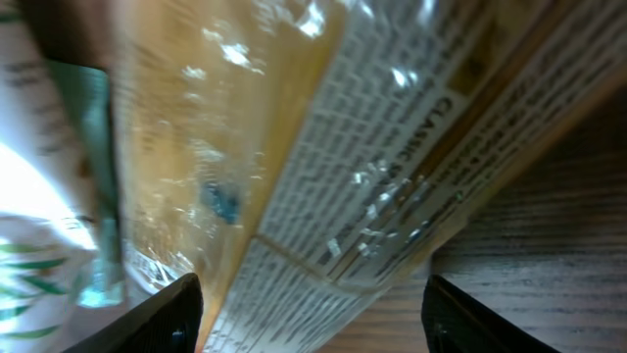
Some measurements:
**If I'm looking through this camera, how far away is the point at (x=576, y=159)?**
~7.0 centimetres

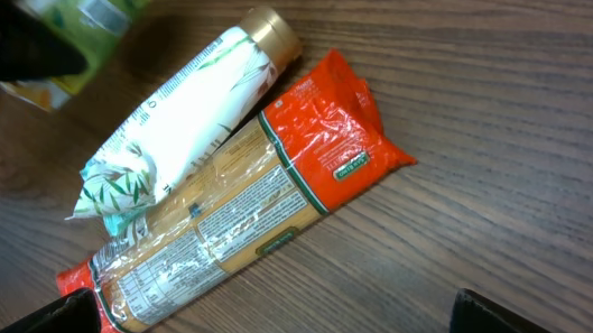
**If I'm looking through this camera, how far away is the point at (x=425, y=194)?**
~23.3 centimetres

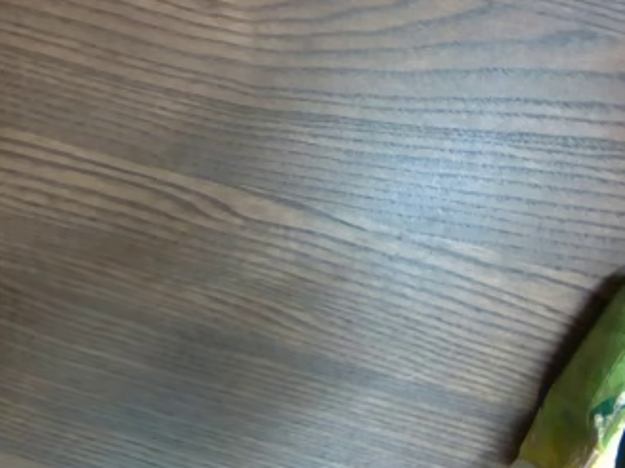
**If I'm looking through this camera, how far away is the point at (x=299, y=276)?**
~31.2 centimetres

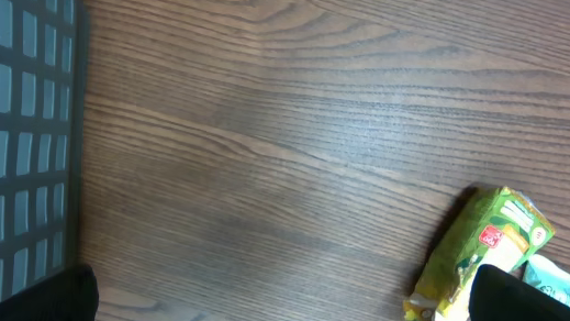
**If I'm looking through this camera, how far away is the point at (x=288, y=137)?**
~31.1 centimetres

